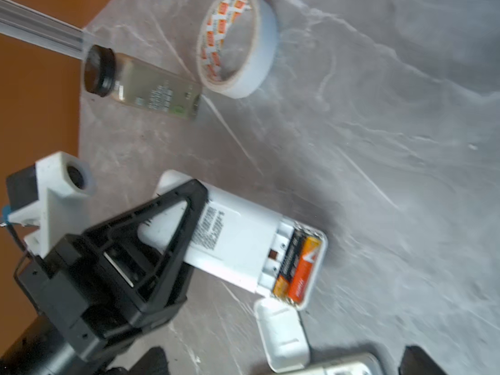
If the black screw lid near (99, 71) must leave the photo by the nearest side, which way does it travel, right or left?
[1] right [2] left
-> 2
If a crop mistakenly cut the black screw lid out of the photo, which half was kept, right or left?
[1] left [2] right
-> 2
